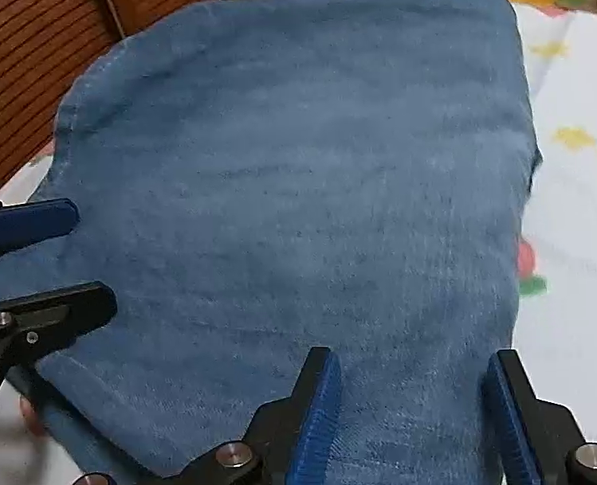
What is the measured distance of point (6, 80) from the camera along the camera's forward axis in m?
0.69

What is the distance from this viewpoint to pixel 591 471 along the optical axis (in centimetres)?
6.6

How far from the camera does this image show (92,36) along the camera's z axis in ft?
2.55

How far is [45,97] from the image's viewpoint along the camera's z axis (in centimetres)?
75.0
